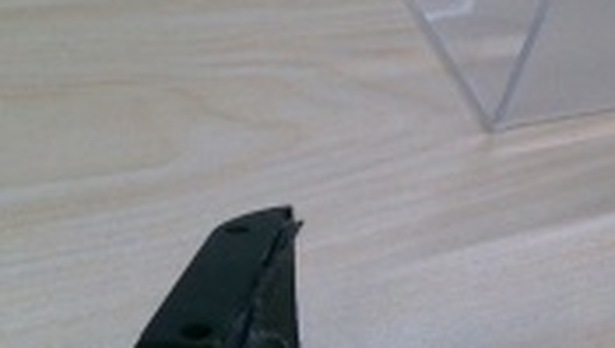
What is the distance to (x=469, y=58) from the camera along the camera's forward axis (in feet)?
0.730

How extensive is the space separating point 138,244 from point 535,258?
3.62 inches

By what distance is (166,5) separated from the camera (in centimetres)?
22.5

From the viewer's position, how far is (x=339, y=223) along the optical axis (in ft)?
0.592

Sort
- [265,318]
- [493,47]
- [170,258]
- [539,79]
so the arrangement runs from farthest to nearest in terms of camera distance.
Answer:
[493,47]
[539,79]
[170,258]
[265,318]

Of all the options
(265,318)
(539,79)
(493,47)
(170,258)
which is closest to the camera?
(265,318)

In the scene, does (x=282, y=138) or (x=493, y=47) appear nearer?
(x=282, y=138)

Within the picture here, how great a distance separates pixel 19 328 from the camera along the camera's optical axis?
0.156 m

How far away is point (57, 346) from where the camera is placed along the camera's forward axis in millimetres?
154

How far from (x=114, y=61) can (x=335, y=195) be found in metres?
0.069

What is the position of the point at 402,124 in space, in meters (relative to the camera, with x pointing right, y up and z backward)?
(0.026, 0.013, -0.204)

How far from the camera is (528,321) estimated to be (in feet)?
0.548

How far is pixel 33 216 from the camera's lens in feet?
0.571

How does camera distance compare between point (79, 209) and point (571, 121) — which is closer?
point (79, 209)

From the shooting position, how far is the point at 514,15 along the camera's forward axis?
0.779 feet

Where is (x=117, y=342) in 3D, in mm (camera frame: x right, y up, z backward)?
(-37, -34, -156)

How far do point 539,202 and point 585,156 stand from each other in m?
0.024

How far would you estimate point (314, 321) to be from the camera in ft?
0.533

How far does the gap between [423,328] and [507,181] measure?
2.05 inches

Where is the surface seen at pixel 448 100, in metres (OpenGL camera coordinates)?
(0.040, 0.021, -0.212)

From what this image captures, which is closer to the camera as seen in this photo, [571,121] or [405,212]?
[405,212]

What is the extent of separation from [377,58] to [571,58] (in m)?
0.056

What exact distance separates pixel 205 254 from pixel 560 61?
0.128 m
